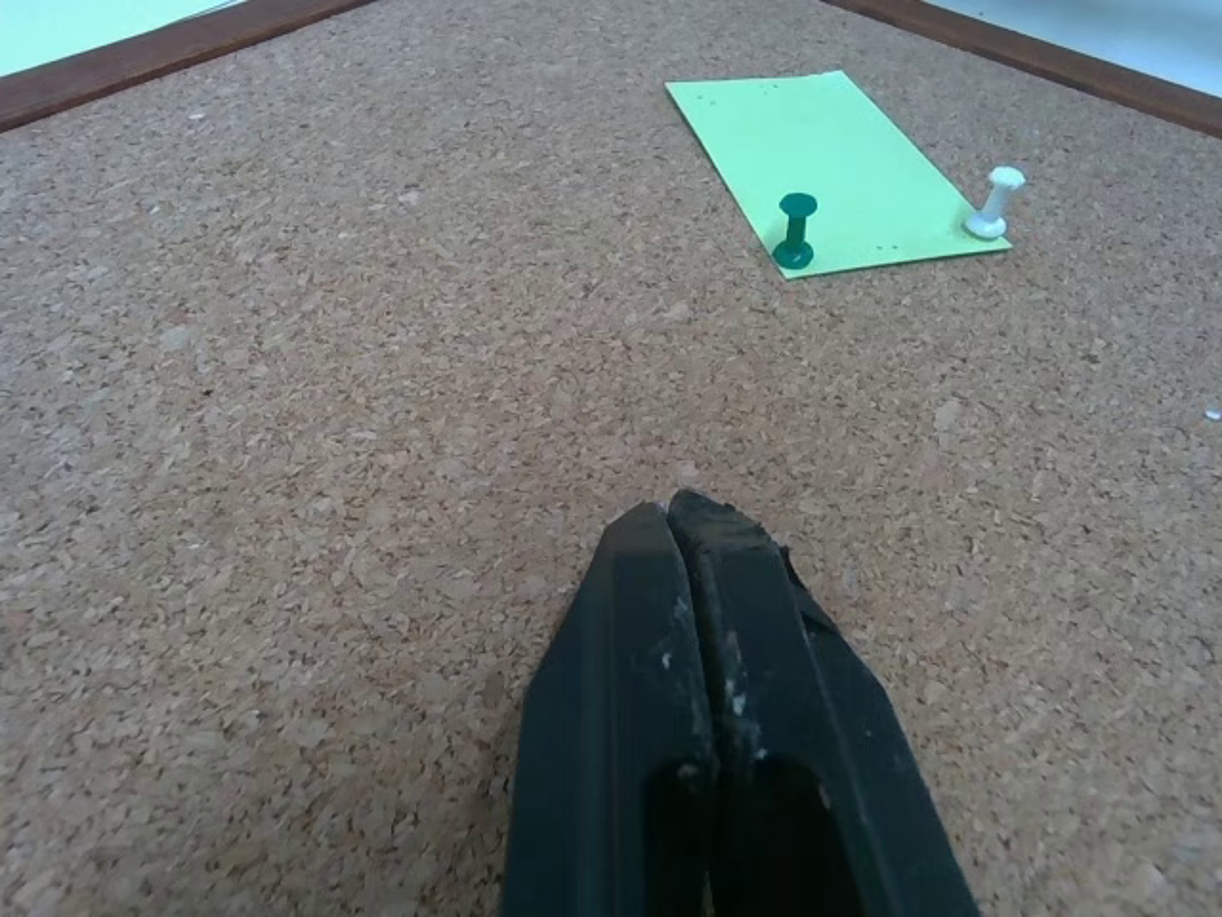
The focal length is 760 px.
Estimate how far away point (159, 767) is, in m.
0.084
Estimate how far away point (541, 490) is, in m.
0.110
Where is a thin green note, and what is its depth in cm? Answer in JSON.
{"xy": [821, 144], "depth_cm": 17.4}
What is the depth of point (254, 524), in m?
0.103
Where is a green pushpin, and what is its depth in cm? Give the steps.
Pixel: (797, 228)
Opposite edges: (792, 268), (798, 194)
Size in pixels = sqrt((798 - 792)^2 + (268 - 194)^2) = 74 px
True size ≈ 1.4 cm
Distance = focal length * true size / size in pixels = 760 * 1.4 / 74 = 14.4 cm
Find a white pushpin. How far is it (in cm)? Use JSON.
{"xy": [993, 201], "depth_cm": 15.0}
